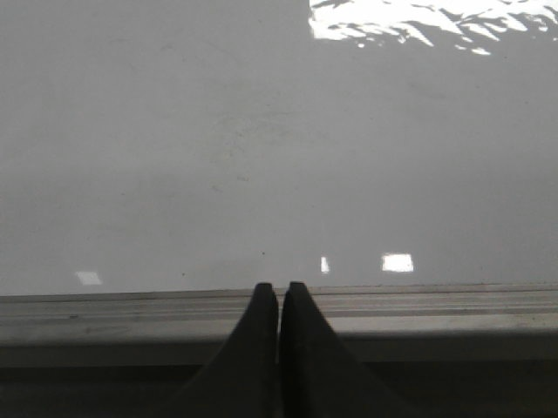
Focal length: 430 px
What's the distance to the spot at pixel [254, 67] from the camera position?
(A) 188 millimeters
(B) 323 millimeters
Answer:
(A) 188 millimeters
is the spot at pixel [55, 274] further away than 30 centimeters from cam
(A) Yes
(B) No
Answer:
(B) No
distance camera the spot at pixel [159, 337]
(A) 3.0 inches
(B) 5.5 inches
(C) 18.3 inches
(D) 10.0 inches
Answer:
(B) 5.5 inches
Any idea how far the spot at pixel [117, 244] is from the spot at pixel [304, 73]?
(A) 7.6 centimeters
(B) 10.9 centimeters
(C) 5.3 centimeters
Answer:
(B) 10.9 centimeters
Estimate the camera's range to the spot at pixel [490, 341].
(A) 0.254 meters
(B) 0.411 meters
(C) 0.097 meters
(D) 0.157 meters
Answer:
(D) 0.157 meters
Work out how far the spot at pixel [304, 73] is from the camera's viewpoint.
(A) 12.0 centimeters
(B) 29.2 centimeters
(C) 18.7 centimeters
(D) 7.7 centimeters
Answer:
(C) 18.7 centimeters
